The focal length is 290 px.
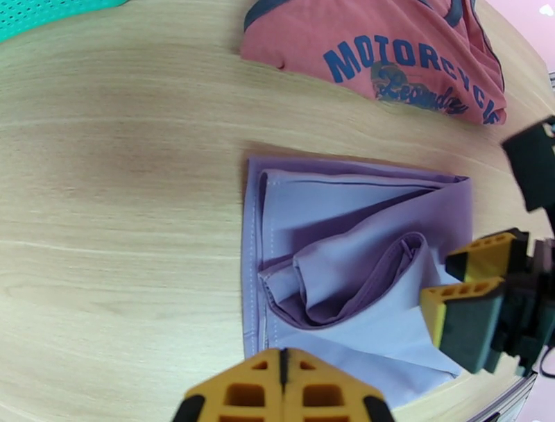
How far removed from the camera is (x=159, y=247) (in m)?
0.18

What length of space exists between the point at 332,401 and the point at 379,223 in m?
0.14

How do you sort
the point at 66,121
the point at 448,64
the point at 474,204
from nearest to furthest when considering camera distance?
the point at 66,121
the point at 448,64
the point at 474,204

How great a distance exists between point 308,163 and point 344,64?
3.07 inches

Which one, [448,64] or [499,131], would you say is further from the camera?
[499,131]

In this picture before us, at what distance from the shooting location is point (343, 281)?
0.18 metres

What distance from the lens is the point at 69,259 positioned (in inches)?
6.27

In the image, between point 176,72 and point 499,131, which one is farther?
point 499,131

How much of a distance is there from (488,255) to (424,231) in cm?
5.7

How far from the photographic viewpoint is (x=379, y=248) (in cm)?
19.3

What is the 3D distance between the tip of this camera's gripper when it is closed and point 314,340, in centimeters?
12.2

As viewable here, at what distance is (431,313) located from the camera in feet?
0.51

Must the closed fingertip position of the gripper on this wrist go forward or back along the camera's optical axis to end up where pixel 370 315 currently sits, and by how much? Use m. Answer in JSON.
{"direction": "forward", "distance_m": 0.074}

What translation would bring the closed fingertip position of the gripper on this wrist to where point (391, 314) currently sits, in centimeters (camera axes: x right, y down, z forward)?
(6.9, 1.3, 7.9)

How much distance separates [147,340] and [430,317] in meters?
0.19

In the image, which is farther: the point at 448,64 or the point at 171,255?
the point at 448,64

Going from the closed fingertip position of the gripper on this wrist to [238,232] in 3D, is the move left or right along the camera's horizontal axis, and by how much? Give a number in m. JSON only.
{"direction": "left", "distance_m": 0.030}

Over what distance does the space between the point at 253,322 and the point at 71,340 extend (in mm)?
145

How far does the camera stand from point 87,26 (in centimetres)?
14.9

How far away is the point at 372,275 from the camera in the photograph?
18.6 cm

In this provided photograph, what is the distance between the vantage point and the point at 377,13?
0.19m

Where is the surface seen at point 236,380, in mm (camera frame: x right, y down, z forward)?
(-12, 44, 69)

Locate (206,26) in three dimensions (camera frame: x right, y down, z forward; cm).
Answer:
(-5.6, -14.3, 17.7)

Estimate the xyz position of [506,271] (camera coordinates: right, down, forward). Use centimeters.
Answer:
(16.9, 4.0, 16.3)

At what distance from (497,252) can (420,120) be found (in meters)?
0.13

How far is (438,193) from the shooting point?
210 mm

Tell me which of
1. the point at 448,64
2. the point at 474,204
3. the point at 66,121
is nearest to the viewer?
the point at 66,121
